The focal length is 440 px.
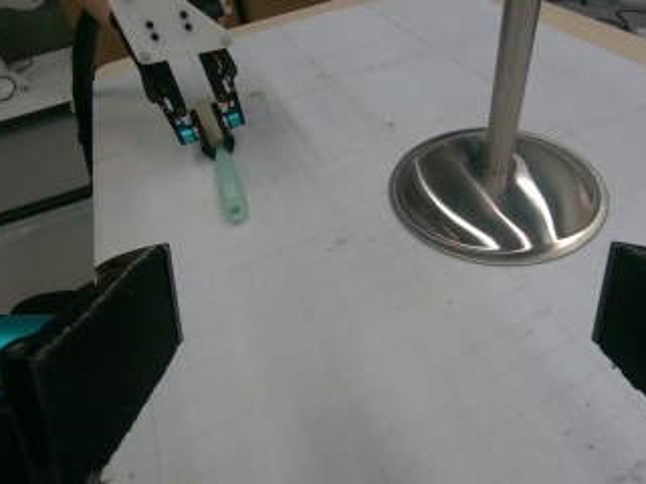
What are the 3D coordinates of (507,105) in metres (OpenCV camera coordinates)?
(0.112, -0.082, 0.260)

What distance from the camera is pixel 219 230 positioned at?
321mm

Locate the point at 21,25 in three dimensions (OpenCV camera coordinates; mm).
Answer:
(-1495, -1076, 2213)

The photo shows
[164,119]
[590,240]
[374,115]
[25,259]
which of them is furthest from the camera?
[25,259]

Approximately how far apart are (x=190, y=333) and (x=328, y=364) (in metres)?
0.086

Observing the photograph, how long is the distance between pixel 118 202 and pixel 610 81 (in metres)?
0.444

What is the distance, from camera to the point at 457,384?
0.216 metres

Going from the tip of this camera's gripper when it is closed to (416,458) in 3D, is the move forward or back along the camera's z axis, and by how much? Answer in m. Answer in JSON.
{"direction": "forward", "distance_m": 0.083}

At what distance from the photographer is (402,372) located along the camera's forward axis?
0.736ft

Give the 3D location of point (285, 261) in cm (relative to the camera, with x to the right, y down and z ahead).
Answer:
(-2.4, 1.3, 29.1)

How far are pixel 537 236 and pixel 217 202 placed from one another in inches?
9.10

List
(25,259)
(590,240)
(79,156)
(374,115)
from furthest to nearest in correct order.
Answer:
1. (79,156)
2. (25,259)
3. (374,115)
4. (590,240)

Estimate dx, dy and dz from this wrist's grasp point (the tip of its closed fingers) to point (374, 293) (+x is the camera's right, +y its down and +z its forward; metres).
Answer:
(0.018, 0.024, 0.150)

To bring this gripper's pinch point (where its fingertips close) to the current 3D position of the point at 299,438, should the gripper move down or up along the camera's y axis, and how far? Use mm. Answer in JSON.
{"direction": "down", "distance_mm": 87}

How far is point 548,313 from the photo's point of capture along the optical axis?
0.235 meters

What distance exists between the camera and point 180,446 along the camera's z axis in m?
0.216

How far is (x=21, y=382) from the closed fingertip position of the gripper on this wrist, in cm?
7.7

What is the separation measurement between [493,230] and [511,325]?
6.7cm

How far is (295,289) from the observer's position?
273mm

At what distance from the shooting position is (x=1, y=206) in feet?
4.925

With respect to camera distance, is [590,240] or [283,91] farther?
[283,91]

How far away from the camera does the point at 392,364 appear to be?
0.748 feet

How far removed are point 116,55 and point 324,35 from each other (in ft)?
4.966

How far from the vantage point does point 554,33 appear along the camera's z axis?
0.469 metres

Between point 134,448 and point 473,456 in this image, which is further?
point 134,448

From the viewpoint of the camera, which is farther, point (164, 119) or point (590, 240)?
point (164, 119)

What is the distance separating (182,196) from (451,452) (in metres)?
0.270
